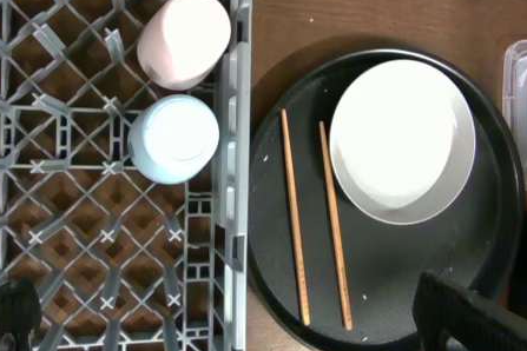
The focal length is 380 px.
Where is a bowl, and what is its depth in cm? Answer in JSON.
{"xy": [402, 125], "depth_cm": 45.1}
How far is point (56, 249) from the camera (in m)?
0.38
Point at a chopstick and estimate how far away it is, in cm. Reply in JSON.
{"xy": [284, 121], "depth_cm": 41.8}
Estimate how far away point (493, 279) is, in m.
0.47
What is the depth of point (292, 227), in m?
0.42
